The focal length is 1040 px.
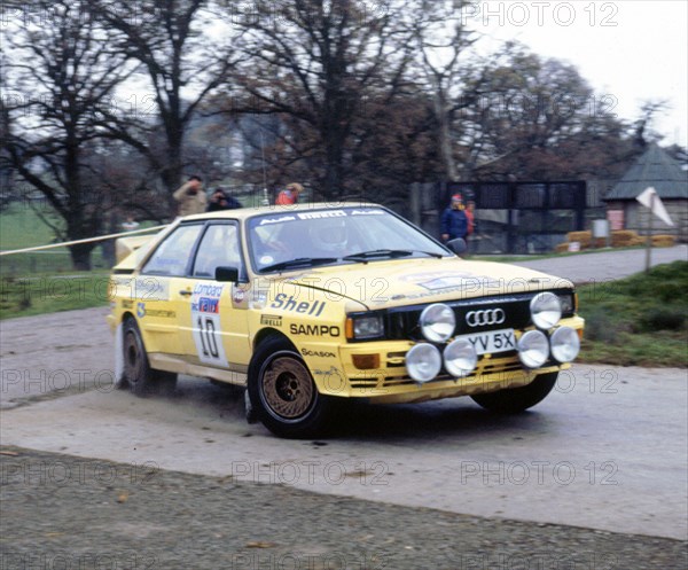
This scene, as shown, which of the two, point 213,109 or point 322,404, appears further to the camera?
point 213,109

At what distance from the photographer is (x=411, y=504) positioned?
5.31 meters

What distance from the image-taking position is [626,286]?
13766 mm

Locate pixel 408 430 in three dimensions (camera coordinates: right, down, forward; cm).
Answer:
(45, 101, 723)

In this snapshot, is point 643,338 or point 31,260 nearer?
point 643,338

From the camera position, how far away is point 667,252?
87.8ft

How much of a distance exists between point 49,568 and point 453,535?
1788 millimetres

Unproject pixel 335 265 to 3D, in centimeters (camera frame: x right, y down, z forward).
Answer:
(-6, -14, 748)

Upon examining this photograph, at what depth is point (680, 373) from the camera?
920 centimetres

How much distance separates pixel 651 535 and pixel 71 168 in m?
30.8

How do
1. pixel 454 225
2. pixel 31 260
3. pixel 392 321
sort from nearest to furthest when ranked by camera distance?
pixel 392 321
pixel 454 225
pixel 31 260

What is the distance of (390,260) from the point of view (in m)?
7.67

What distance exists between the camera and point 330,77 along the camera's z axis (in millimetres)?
31594

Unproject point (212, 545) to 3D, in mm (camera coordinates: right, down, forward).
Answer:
(-594, 1177, 4703)

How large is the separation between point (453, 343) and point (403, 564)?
92.4 inches

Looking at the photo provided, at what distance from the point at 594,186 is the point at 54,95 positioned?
19526mm

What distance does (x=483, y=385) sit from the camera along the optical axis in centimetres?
672

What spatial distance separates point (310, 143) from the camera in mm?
34000

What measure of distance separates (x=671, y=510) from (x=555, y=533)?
2.51ft

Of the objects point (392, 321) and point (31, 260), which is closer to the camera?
point (392, 321)

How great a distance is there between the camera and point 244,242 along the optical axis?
25.4 ft

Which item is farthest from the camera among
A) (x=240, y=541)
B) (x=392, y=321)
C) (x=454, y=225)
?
(x=454, y=225)

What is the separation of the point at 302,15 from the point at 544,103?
41.7ft
